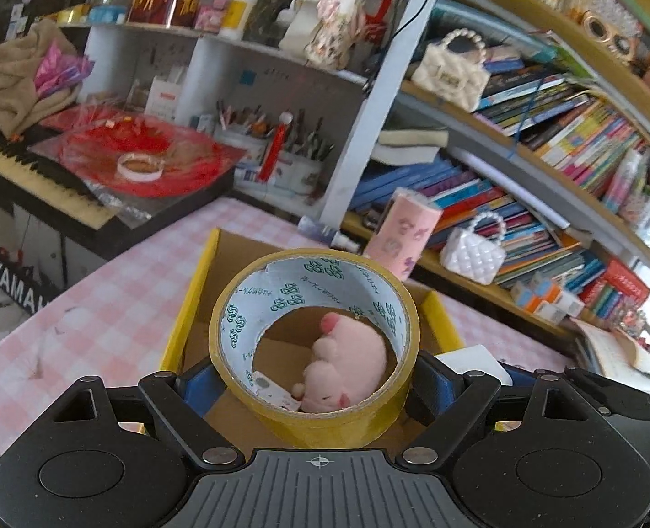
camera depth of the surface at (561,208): 0.681 meters
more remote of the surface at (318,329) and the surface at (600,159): the surface at (600,159)
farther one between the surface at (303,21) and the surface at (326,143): the surface at (326,143)
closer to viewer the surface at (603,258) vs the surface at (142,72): the surface at (603,258)
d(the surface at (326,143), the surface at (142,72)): 0.674 meters
